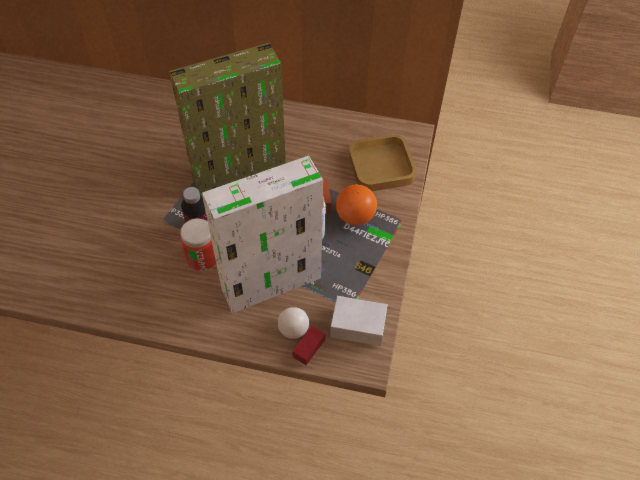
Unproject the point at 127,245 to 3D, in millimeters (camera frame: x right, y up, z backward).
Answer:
(-382, -11, -1417)

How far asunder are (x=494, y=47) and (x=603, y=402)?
5.090 ft

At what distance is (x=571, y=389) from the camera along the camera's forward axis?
2.140 metres

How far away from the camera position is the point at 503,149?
266.7 cm

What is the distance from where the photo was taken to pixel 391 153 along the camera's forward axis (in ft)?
5.099

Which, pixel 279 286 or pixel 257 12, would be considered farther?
pixel 257 12

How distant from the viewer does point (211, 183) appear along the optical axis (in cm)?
147.1

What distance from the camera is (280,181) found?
44.25 inches

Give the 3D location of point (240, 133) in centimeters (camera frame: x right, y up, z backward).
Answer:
(-15.5, 20.7, -138.9)

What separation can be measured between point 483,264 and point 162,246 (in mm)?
1294

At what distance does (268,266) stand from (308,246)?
0.259 feet

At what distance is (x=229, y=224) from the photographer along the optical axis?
1111mm

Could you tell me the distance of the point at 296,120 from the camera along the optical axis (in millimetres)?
1610

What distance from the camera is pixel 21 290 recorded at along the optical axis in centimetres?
135.8

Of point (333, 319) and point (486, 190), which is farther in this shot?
point (486, 190)

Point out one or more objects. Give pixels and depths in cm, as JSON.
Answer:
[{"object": "box", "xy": [267, 232], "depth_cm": 117.4}]

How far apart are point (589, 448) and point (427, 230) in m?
0.854

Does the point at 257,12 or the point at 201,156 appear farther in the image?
the point at 257,12
